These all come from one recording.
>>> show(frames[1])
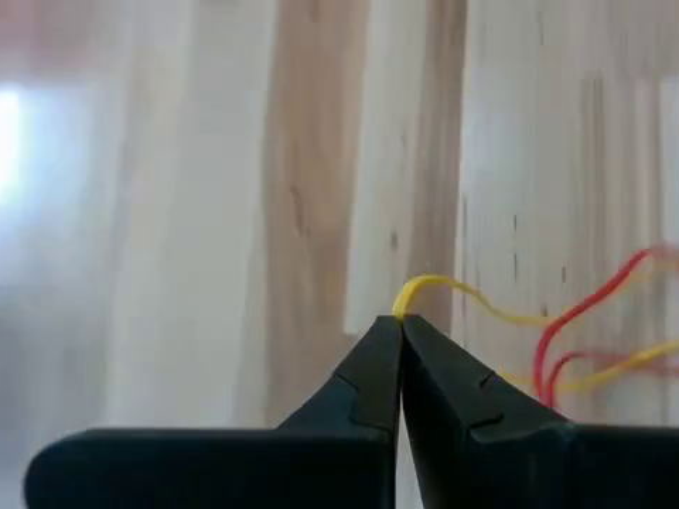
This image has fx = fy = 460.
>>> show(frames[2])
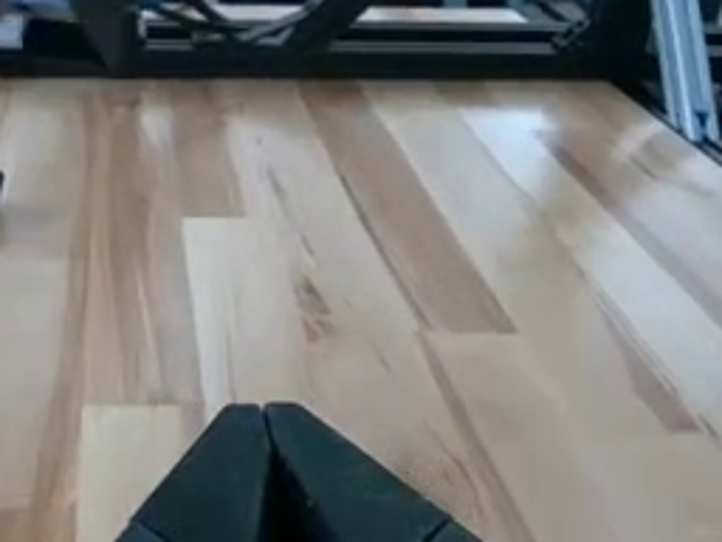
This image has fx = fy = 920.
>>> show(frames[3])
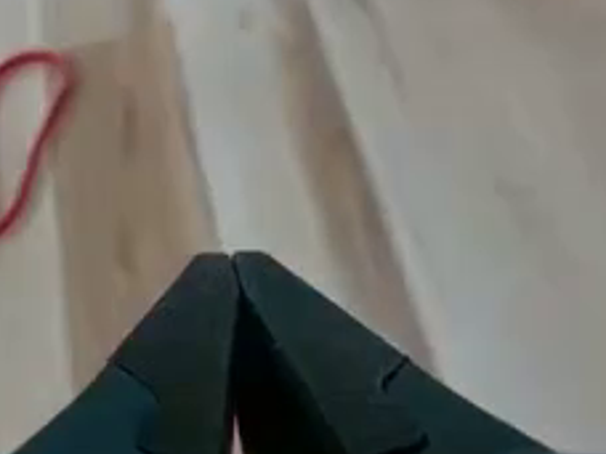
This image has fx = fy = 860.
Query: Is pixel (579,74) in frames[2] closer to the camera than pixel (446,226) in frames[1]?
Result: no
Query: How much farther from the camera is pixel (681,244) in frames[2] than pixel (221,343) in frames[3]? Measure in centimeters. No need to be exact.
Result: 40cm
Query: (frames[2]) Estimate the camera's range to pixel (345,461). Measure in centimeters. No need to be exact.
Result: 9cm
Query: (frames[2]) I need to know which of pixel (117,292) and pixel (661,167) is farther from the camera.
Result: pixel (661,167)
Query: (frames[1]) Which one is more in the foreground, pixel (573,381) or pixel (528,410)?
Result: pixel (528,410)
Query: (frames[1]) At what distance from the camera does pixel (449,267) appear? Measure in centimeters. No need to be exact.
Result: 19cm
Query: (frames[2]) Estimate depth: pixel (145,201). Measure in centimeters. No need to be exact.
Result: 45cm
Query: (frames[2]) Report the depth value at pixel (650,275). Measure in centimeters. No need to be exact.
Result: 45cm
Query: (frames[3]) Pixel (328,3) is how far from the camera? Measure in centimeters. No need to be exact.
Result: 27cm
